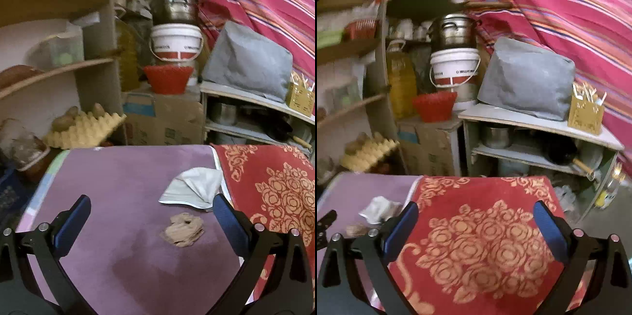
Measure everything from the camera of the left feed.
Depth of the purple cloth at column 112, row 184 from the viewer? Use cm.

25.4 cm.

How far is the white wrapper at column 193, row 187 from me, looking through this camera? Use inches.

8.4 in.

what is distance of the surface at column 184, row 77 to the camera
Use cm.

57.6 cm.

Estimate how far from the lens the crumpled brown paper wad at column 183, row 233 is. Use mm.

151 mm.

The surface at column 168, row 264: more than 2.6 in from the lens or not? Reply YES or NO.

YES.

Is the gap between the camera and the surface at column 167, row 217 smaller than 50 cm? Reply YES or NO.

YES.

